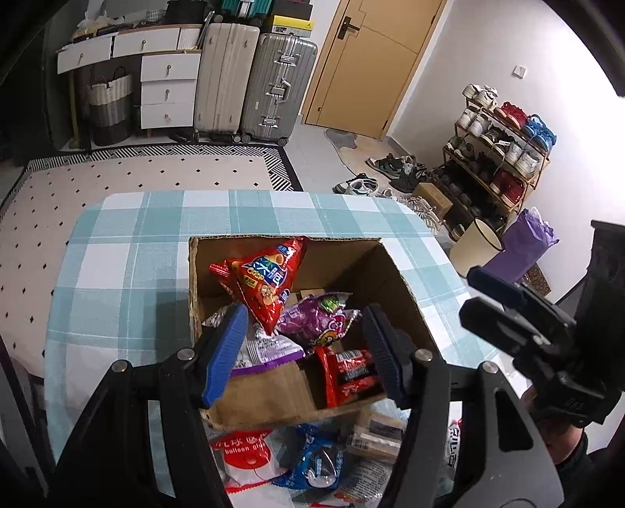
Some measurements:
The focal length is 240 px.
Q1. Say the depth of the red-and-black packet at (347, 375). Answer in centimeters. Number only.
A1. 21.8

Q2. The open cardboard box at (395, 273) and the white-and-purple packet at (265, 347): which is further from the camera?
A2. open cardboard box

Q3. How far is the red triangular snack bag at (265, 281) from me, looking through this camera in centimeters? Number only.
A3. 19.9

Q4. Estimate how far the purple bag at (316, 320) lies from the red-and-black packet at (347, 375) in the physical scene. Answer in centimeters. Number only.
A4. 6.9

